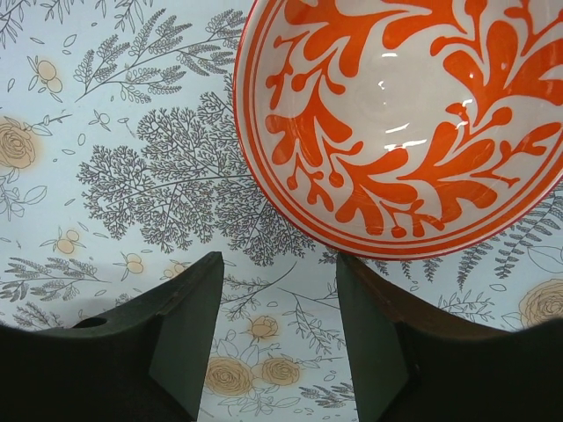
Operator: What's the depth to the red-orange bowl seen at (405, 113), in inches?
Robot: approximately 5.9 in
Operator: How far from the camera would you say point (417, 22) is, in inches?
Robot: approximately 5.3 in
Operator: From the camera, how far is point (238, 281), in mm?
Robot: approximately 216 mm
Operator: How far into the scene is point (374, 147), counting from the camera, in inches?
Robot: approximately 6.2 in
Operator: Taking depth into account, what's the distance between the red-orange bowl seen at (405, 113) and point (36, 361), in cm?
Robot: approximately 15.1 cm
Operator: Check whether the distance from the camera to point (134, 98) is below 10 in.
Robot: yes
